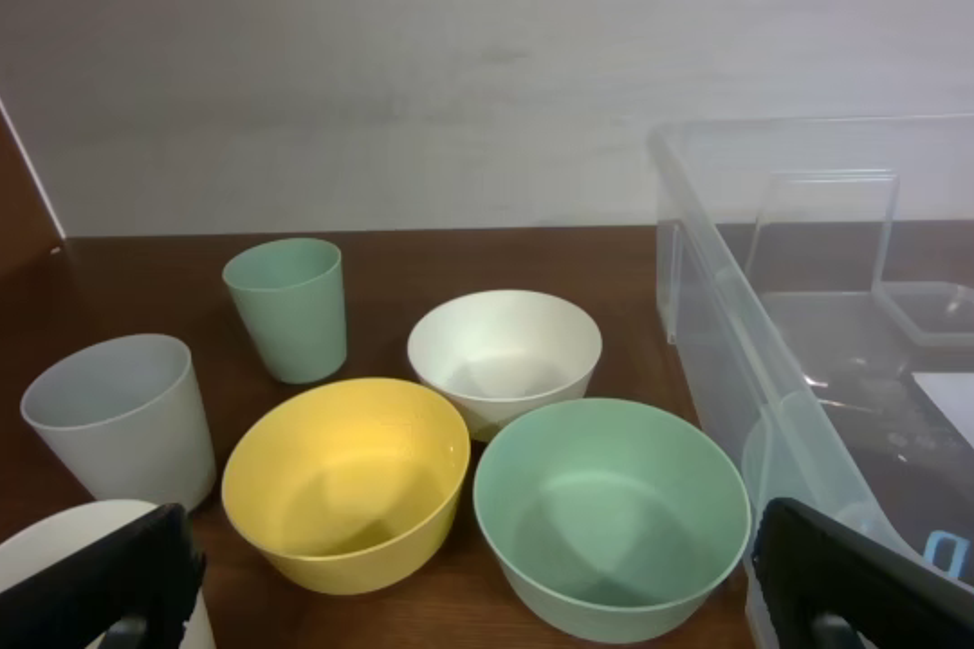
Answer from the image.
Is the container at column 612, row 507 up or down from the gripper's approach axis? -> down
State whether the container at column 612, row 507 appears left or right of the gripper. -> right
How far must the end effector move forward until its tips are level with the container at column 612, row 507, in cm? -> ~16.1cm
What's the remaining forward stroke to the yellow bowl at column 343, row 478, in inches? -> ~6.8in
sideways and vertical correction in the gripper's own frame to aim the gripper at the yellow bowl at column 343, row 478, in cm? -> left 7.4cm / down 13.8cm
